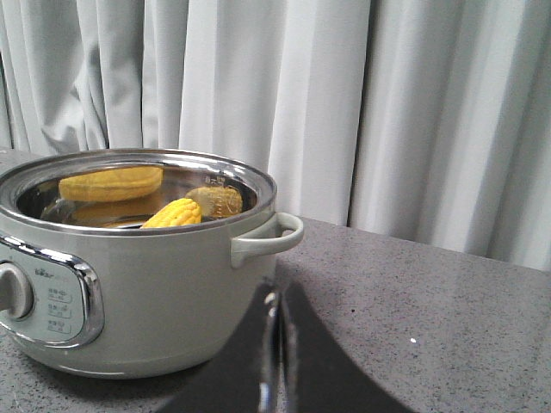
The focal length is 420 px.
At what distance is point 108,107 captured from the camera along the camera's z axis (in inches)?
31.99

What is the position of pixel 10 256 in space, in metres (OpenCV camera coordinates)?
(-0.181, 0.040, 0.287)

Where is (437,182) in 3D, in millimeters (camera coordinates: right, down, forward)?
(242, -22, 645)

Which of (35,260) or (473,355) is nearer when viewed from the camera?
(35,260)

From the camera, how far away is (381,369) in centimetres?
37.0

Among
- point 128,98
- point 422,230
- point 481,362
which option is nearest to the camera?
point 481,362

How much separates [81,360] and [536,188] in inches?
23.30

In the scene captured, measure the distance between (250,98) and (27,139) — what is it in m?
0.58

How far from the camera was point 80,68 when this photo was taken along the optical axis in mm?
885

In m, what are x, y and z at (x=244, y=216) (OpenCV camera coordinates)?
(-0.027, 0.014, 0.321)

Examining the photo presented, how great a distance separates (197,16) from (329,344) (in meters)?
0.69

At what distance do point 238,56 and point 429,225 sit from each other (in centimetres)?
41.0

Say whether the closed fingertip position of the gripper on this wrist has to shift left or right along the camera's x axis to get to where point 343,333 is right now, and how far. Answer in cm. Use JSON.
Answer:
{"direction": "right", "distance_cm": 6.2}

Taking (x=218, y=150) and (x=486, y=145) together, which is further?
(x=218, y=150)

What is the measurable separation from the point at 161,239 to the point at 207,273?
1.77 inches

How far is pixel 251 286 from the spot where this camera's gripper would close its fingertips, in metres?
0.23

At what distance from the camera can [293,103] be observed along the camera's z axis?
2.156 ft

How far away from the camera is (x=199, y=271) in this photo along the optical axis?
0.30m

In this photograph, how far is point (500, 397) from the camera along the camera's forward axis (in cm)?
34.9

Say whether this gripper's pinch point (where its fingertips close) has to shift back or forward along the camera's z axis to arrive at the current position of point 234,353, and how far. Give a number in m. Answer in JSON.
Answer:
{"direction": "back", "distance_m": 0.037}

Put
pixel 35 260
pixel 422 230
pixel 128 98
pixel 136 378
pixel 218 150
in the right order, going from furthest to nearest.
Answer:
1. pixel 128 98
2. pixel 218 150
3. pixel 422 230
4. pixel 136 378
5. pixel 35 260

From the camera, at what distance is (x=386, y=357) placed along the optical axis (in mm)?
386

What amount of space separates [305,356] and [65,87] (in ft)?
3.21

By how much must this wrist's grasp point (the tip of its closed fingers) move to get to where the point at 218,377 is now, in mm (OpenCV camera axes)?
(-11, -1, -45)

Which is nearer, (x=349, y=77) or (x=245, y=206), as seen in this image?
(x=245, y=206)

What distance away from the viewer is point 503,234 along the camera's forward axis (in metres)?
0.64

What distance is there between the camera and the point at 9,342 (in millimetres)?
369
